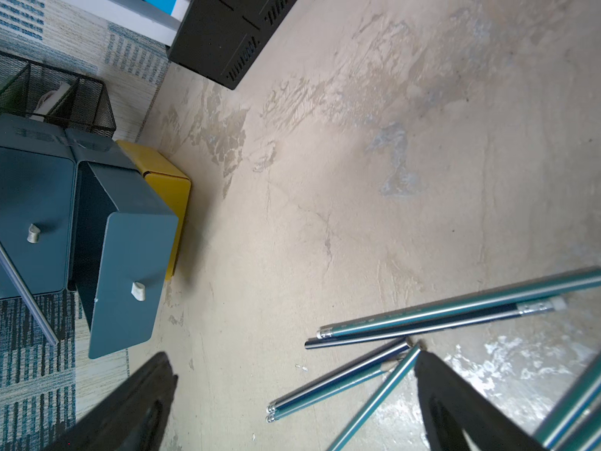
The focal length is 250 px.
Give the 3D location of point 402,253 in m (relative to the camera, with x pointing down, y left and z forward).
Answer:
(0.020, -0.077, 0.197)

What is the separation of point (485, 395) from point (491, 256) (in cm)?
8.0

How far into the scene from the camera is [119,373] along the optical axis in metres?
0.688

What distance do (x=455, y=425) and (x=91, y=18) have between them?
698mm

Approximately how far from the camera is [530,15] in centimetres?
15.1

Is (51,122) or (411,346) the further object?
(51,122)

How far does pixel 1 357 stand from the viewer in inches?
22.08

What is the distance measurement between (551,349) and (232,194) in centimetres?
32.7

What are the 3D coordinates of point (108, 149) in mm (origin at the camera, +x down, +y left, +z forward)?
(-116, 314, 407)

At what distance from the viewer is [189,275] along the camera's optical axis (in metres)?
0.432

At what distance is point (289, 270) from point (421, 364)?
18.9cm

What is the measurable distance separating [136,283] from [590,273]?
0.380 meters

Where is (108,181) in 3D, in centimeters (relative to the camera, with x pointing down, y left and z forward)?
(-4.8, 23.0, 29.7)

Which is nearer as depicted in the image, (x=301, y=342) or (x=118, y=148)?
(x=301, y=342)

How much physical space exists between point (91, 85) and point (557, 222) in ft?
2.515

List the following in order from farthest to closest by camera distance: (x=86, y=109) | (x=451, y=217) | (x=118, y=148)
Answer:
(x=86, y=109) → (x=118, y=148) → (x=451, y=217)

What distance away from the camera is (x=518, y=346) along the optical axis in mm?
152

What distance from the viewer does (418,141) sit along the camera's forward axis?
0.626 feet

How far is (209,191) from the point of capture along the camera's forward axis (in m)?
0.395

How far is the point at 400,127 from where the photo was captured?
0.656 ft

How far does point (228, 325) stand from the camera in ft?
1.148

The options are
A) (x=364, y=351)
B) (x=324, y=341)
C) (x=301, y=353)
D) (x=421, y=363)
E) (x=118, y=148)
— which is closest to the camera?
(x=421, y=363)
